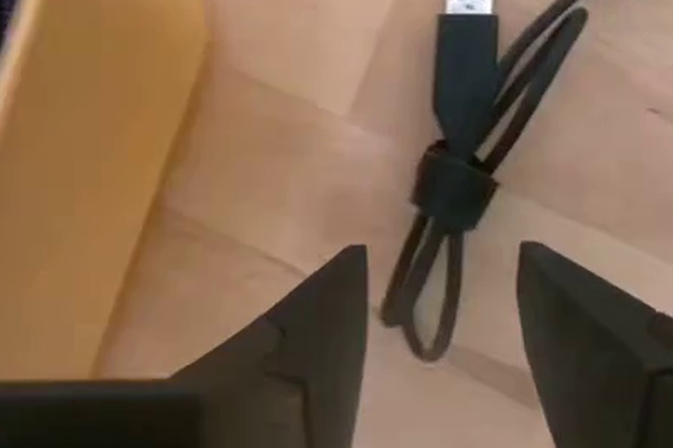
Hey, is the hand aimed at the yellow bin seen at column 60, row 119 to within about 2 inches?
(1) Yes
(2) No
(2)
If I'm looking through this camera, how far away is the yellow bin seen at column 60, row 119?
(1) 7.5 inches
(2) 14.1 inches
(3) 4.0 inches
(3)
